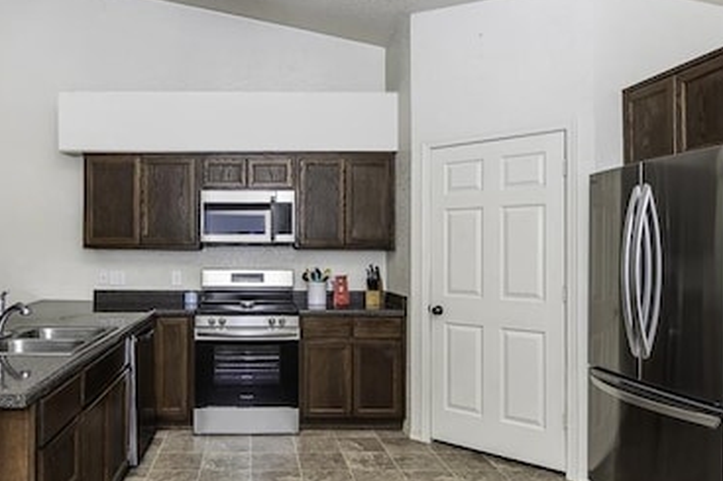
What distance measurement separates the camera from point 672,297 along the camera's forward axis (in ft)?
9.67

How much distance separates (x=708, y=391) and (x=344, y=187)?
2.65m

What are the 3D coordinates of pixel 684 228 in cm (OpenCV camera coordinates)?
(139, -5, 289)

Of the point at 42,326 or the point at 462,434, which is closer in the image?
the point at 42,326

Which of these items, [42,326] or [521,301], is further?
[521,301]

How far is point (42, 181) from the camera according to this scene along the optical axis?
453 cm

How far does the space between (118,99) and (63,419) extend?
2852mm

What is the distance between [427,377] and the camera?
4238 millimetres

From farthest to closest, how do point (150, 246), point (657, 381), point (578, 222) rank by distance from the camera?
1. point (150, 246)
2. point (578, 222)
3. point (657, 381)

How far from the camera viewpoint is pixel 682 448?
2878 mm

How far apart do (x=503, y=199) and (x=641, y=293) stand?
1.10 m

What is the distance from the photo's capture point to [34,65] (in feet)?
14.9

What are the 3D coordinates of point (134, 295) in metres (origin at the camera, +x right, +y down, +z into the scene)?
(-1.86, 0.45, 4.60)

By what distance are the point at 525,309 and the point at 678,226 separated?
3.79ft

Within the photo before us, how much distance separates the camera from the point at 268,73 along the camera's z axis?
4901 millimetres

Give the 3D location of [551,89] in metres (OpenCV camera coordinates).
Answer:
(1.11, -0.91, 3.83)

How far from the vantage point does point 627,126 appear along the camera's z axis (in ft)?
12.2

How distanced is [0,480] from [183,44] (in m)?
3.89

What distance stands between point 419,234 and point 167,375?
2070 mm

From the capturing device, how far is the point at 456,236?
4152 millimetres

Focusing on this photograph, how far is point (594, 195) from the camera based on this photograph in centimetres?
360

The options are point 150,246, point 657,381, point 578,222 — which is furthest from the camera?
point 150,246

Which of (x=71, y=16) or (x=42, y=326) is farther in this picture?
(x=71, y=16)
